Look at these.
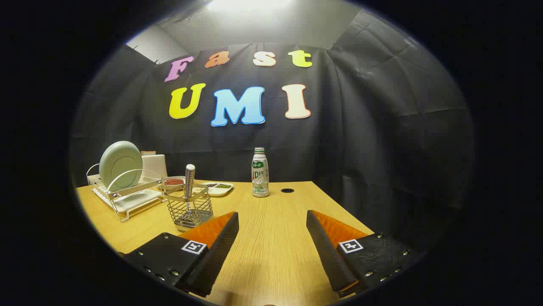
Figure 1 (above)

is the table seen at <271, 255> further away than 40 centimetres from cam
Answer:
no
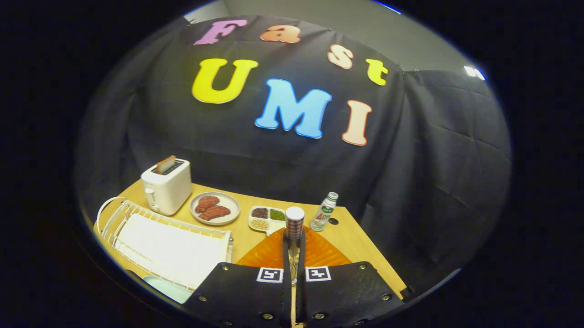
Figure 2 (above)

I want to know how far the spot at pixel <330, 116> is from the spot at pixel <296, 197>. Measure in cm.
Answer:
55.1
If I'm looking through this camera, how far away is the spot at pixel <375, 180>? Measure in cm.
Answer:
92.1
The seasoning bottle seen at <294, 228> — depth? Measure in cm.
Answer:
10.1
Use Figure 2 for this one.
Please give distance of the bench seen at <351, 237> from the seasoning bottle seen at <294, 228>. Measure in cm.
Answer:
55.8
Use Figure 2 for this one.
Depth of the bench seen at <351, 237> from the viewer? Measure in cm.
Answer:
53.2
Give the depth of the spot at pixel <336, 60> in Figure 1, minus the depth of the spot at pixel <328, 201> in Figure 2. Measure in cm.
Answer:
27.1
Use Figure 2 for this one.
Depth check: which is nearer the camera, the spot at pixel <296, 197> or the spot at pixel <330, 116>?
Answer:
spot at pixel <330, 116>
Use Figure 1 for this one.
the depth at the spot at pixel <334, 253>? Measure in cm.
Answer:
6.2
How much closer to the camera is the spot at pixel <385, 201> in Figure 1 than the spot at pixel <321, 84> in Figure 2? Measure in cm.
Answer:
17.7
